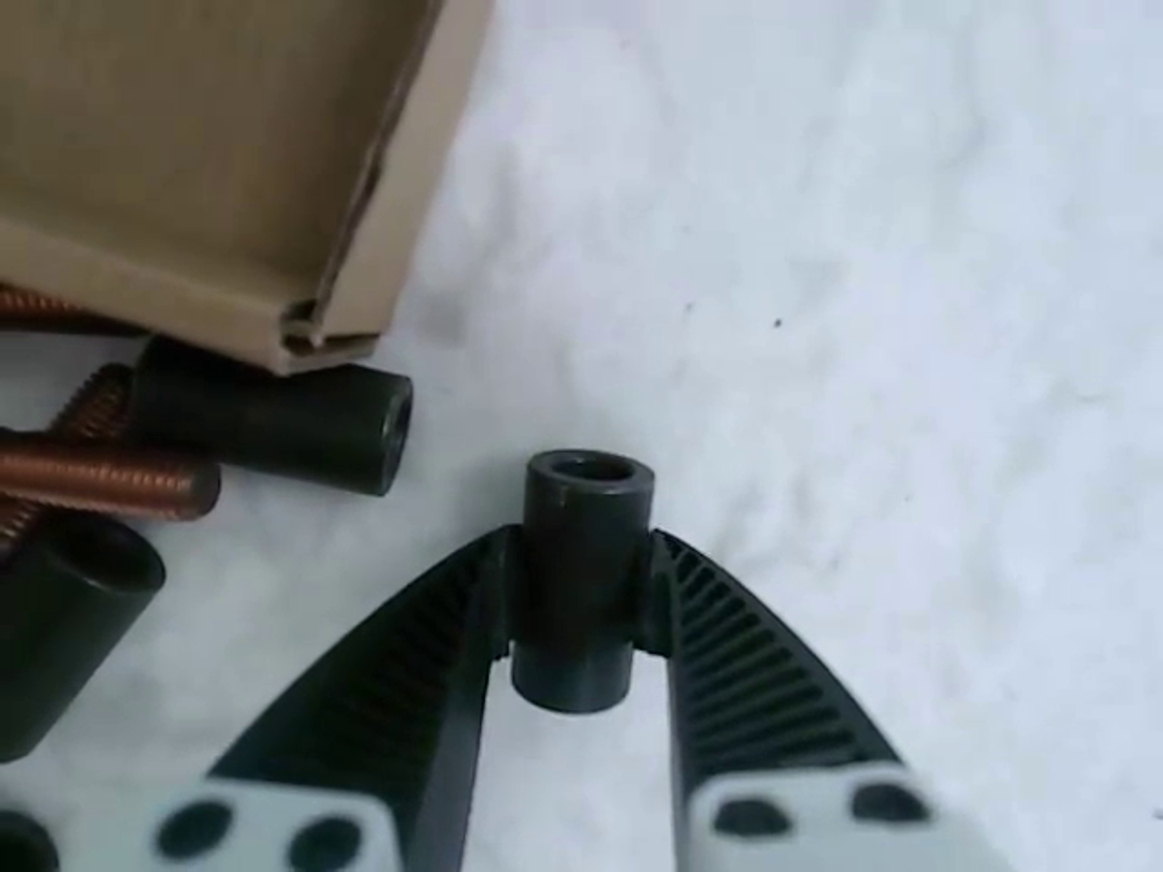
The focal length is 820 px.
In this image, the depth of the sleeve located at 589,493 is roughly 11.1 centimeters.
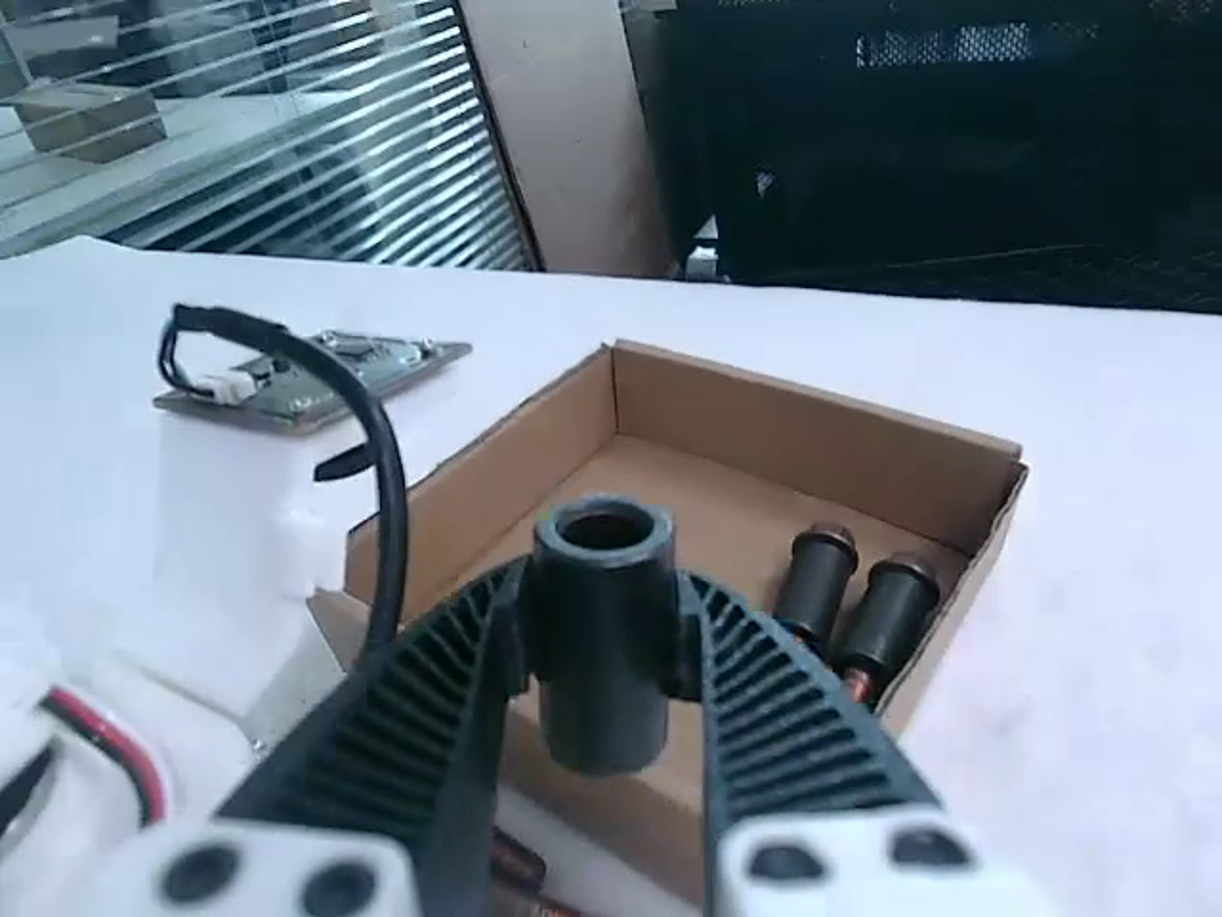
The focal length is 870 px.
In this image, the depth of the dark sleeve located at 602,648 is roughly 11.7 centimeters.
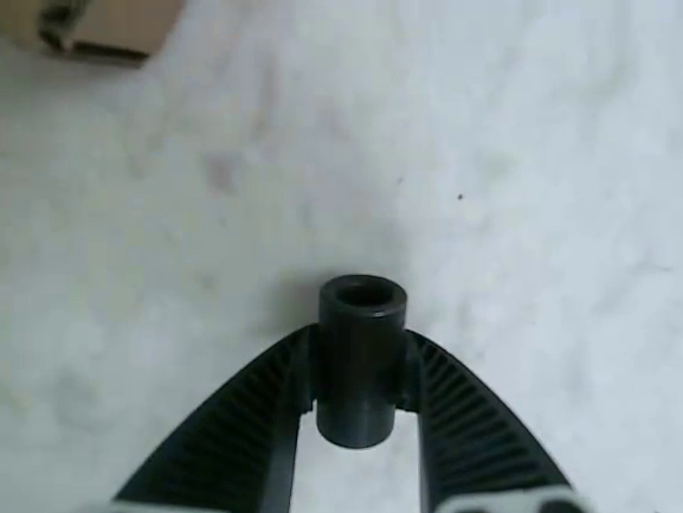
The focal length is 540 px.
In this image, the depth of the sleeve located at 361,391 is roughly 11.4 centimeters.
